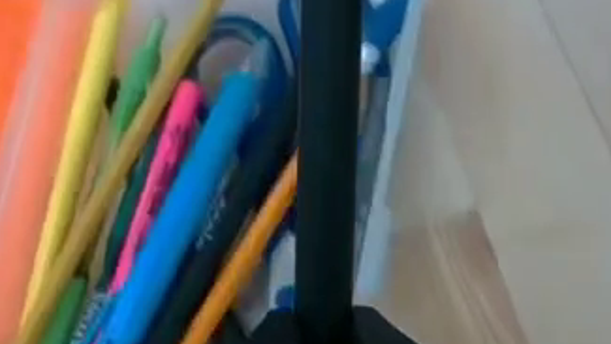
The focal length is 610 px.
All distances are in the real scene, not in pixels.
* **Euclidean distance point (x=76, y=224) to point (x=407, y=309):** 0.122 metres
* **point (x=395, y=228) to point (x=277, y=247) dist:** 0.040 metres
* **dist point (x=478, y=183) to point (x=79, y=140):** 0.141 metres
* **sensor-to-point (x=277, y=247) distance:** 0.202 metres
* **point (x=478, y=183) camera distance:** 0.202 metres
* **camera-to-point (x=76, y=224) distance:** 0.218 metres
